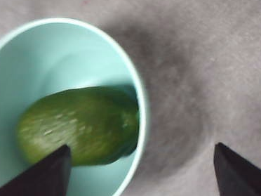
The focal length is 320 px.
Query: Along the tool's pointing axis, how far past the tip is the bowl @ 3,66? No need to be exact.
Result: 0.09m
Query: I need the approach-axis distance from the fingertips to the avocado @ 80,125. No need to be exact.
Result: 0.06m
Query: Where is the bowl @ 3,66 left-right relative to the gripper fingers, and how far? No need to be exact.
Result: 0.09m left
Query: The avocado @ 80,125 is on the left or the right of the end effector?
Result: left
